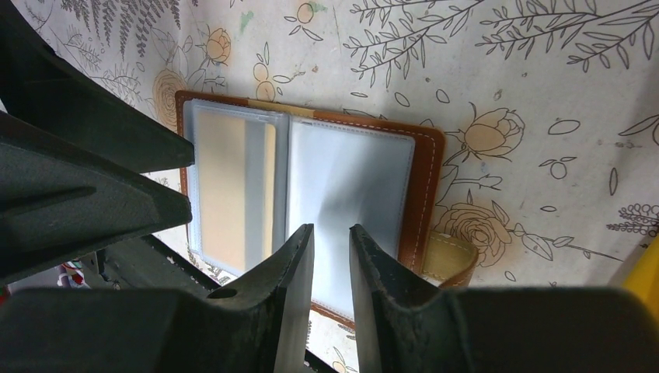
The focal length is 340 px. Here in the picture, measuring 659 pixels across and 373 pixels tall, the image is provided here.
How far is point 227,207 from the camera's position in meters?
0.187

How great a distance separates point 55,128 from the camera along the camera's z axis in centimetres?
16.3

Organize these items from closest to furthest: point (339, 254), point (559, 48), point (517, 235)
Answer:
point (559, 48), point (517, 235), point (339, 254)

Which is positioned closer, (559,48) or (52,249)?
(559,48)

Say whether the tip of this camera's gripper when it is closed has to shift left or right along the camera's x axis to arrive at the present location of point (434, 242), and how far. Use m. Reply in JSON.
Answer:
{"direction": "right", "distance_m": 0.043}

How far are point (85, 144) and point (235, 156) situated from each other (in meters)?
0.076

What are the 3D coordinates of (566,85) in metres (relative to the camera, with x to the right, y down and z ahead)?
(0.071, -0.032, 0.102)

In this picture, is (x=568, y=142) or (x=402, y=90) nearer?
(x=568, y=142)

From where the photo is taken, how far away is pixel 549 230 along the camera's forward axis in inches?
4.52

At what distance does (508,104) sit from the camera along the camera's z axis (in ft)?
0.366

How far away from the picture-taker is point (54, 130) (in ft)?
0.537

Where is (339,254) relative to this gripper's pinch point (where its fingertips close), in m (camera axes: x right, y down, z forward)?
(0.004, 0.012, 0.010)

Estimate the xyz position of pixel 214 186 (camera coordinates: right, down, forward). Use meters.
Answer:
(-0.067, -0.002, 0.189)

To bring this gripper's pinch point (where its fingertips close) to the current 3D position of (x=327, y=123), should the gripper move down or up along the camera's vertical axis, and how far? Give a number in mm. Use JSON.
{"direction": "up", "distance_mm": 48}

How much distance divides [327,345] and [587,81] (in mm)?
171

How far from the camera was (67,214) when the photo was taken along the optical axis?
0.399 feet

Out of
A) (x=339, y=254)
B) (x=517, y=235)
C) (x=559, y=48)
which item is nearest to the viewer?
(x=559, y=48)

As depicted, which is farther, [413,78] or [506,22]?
[413,78]

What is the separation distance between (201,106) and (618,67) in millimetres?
174

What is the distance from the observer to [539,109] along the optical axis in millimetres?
107

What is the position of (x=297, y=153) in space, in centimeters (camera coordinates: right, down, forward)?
(-1.7, -1.7, 15.8)

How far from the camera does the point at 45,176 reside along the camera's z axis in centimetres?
11.3

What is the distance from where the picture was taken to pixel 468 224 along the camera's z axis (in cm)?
12.9

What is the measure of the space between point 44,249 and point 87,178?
1.33 inches

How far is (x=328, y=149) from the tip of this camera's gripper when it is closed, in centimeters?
3.6

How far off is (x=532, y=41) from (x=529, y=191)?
0.048 meters

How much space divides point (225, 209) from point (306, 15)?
10.9cm
